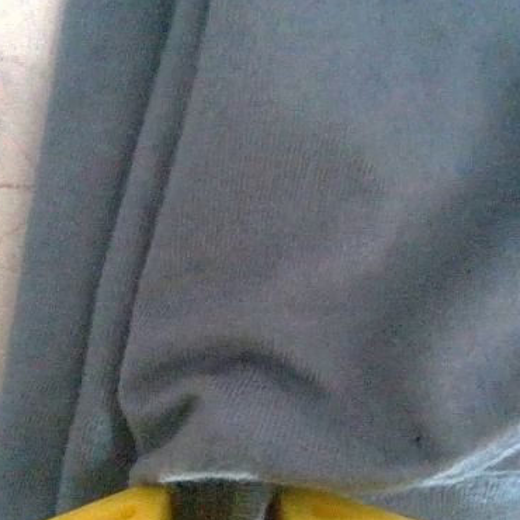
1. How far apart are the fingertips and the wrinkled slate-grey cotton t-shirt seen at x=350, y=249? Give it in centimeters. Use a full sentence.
Right now, the wrinkled slate-grey cotton t-shirt seen at x=350, y=249 is 5.2 cm from the gripper tips.
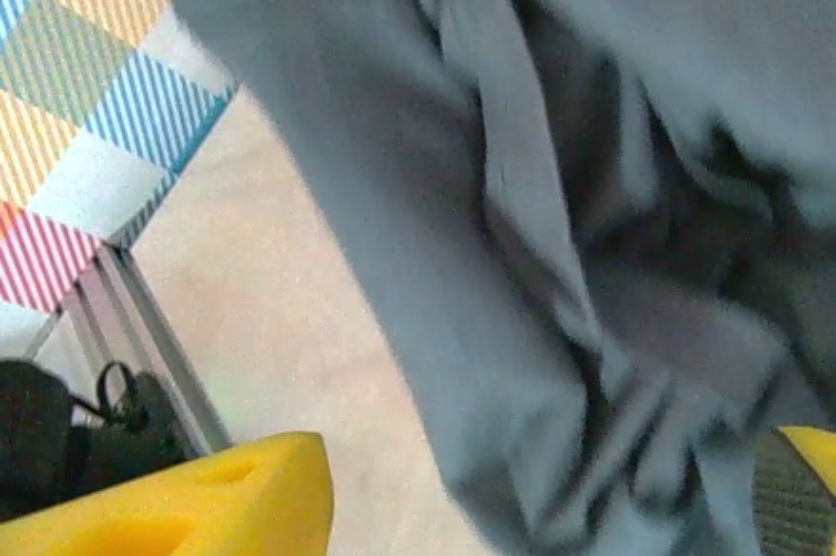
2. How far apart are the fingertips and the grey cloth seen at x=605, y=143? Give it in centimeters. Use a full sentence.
Right now, the grey cloth seen at x=605, y=143 is 17.0 cm from the gripper tips.
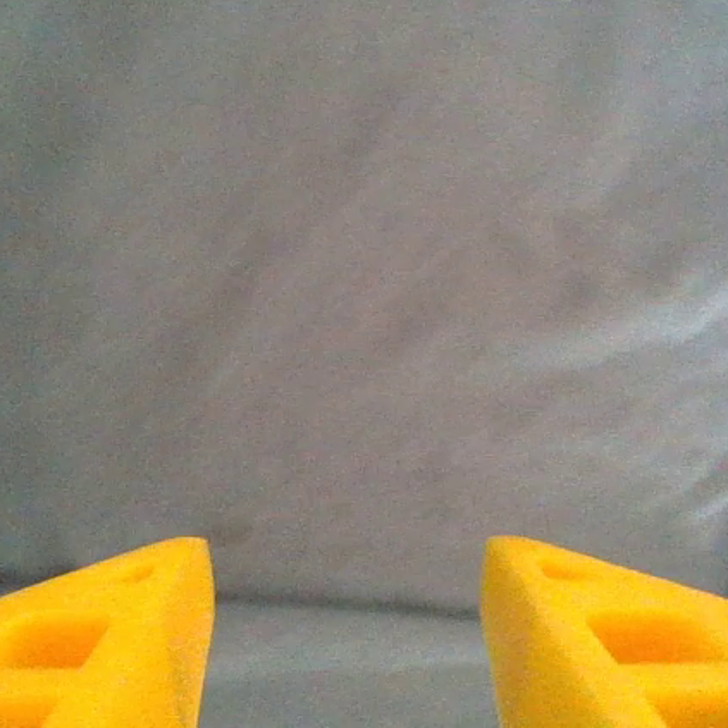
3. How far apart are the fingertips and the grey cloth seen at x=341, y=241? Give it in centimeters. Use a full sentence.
Right now, the grey cloth seen at x=341, y=241 is 11.8 cm from the gripper tips.
